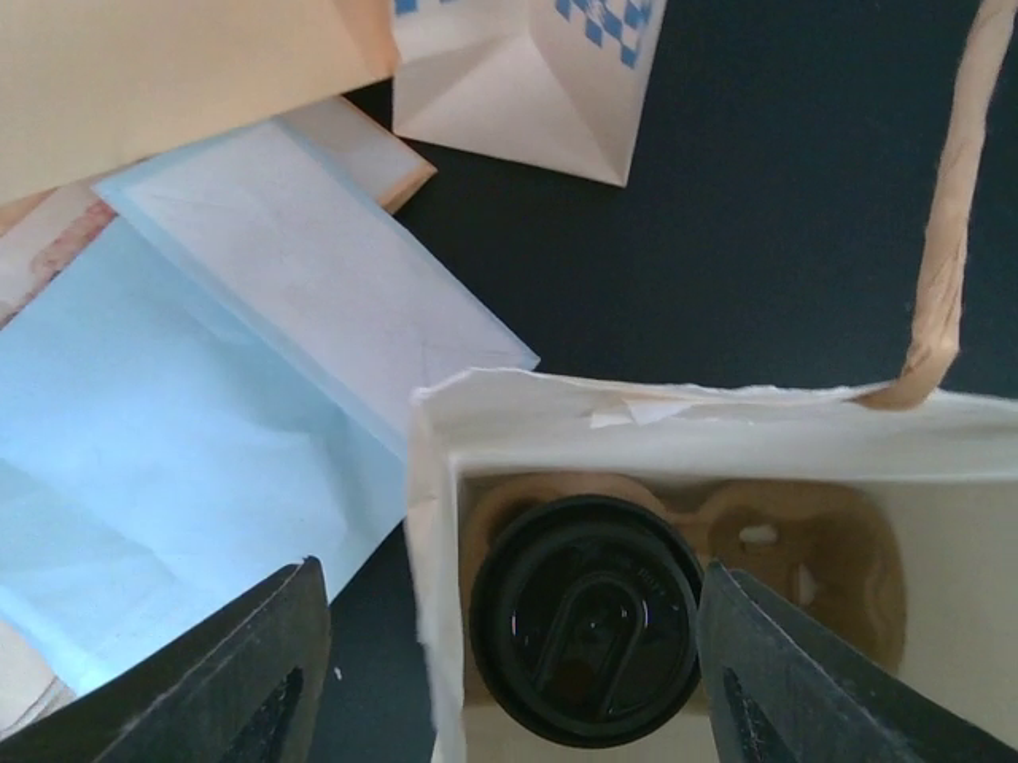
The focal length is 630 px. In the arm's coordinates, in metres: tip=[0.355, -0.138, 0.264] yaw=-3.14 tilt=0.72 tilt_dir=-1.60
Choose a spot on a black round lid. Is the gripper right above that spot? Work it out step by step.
Black round lid: pixel (589, 584)
Where the gripper would land: (508, 577)
Error right in the picture ≈ 0.028 m
Error up in the picture ≈ -0.002 m
Picture right, in the arm's axes = (cos(yaw), sin(yaw)) = (cos(-3.14), sin(-3.14)) = (-1.000, -0.002)
Picture up, in the arm's axes = (-sin(yaw), cos(yaw)) = (0.002, -1.000)
Move = error right × picture right + error up × picture up = 0.028 × (-1.000, -0.002) + (-0.002) × (0.002, -1.000) = (-0.028, 0.002) m
Target = tip + move = (0.355, -0.138) + (-0.028, 0.002) = (0.327, -0.136) m
Length of the move = √((-0.028)² + 0.002²) = 0.028 m
Lined up (within 0.02 m)? 0.028 ≥ 0.02, so no
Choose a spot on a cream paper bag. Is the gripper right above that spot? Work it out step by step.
Cream paper bag: pixel (517, 80)
Where the gripper would land: (508, 577)
Error right in the picture ≈ 0.004 m
Error up in the picture ≈ 0.270 m
Picture right, in the arm's axes = (cos(yaw), sin(yaw)) = (cos(-3.14), sin(-3.14)) = (-1.000, -0.002)
Picture up, in the arm's axes = (-sin(yaw), cos(yaw)) = (0.002, -1.000)
Move = error right × picture right + error up × picture up = 0.004 × (-1.000, -0.002) + 0.270 × (0.002, -1.000) = (-0.003, -0.270) m
Target = tip + move = (0.355, -0.138) + (-0.003, -0.270) = (0.352, -0.408) m
Length of the move = √((-0.003)² + (-0.270)²) = 0.270 m
Lined up (within 0.02 m)? 0.270 ≥ 0.02, so no
